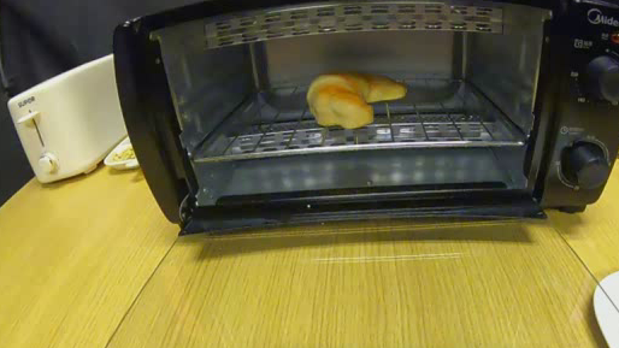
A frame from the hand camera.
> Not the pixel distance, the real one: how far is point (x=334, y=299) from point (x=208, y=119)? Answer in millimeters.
194 millimeters.
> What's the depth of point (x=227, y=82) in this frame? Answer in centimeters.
35.5 centimeters.
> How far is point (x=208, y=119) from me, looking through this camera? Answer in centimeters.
31.5 centimeters.
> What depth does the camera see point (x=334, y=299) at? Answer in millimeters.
223 millimeters.
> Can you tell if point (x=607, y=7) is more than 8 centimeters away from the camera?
Yes.
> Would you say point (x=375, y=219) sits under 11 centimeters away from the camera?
No.
